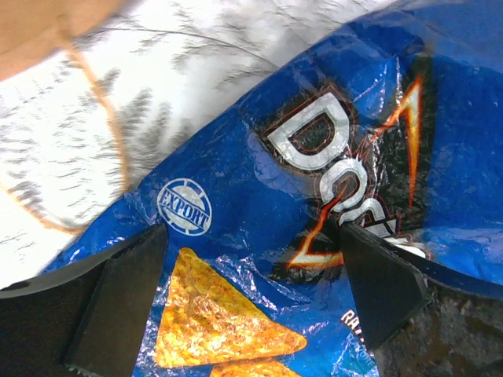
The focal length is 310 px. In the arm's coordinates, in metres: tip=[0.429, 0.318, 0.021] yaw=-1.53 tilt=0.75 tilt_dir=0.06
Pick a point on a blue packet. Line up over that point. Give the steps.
Blue packet: pixel (374, 131)
Going straight down, the gripper lands at: (250, 227)
Error right in the picture ≈ 0.050 m
Error up in the picture ≈ 0.045 m
Picture right, in the arm's axes = (cos(yaw), sin(yaw)) = (cos(-1.53), sin(-1.53)) = (0.041, -0.999)
Picture up, in the arm's axes = (-sin(yaw), cos(yaw)) = (0.999, 0.041)
Move = error right × picture right + error up × picture up = 0.050 × (0.041, -0.999) + 0.045 × (0.999, 0.041) = (0.047, -0.048) m
New position = tip + move = (0.429, 0.318) + (0.047, -0.048) = (0.476, 0.270) m
Distance to move = √(0.047² + (-0.048)²) = 0.067 m
Lined up to begin with (within 0.02 m)? 0.067 ≥ 0.02, so no
